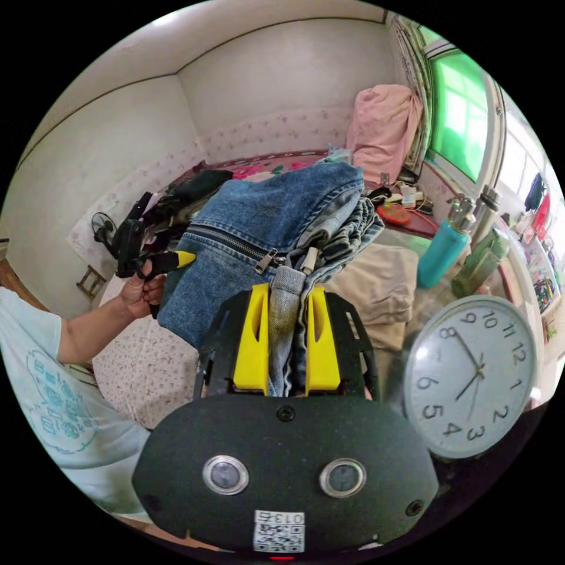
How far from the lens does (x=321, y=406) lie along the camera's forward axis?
0.153 feet

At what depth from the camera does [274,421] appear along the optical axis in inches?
1.70
